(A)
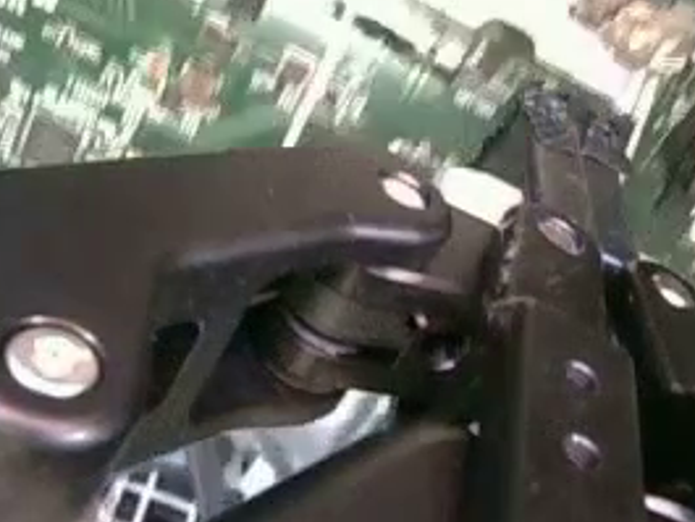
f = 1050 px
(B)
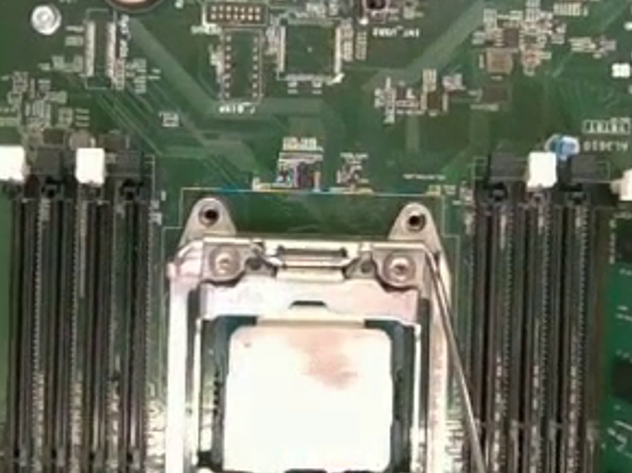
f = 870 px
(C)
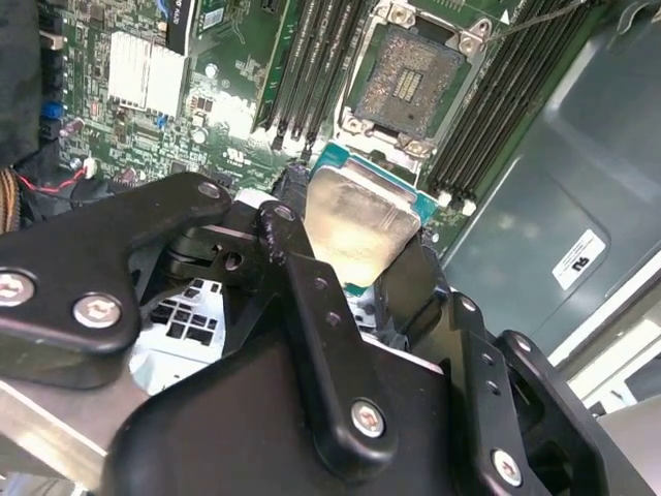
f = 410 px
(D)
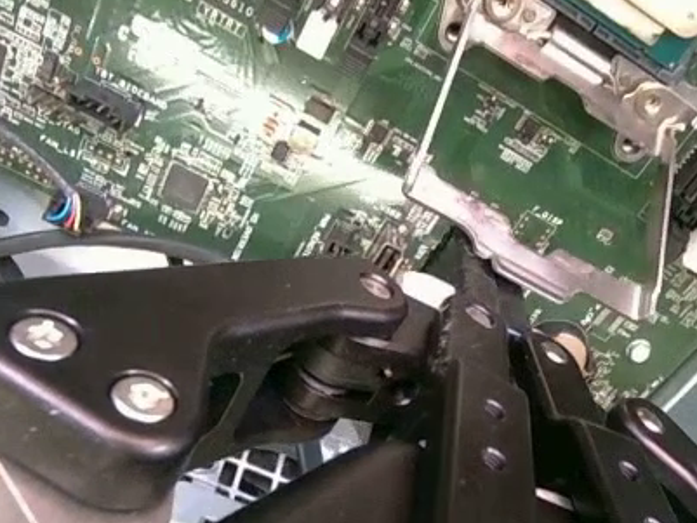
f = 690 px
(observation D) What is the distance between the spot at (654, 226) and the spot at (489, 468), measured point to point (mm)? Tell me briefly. Somewhere around 134 mm.
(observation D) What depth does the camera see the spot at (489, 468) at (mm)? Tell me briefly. Approximately 78 mm.
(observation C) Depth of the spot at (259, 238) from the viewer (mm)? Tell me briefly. Depth: 106 mm.
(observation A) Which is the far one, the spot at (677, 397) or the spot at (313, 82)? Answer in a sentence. The spot at (313, 82) is the more distant one.
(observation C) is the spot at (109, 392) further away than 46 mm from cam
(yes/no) Yes.
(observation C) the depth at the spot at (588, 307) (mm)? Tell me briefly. Looks like 187 mm.
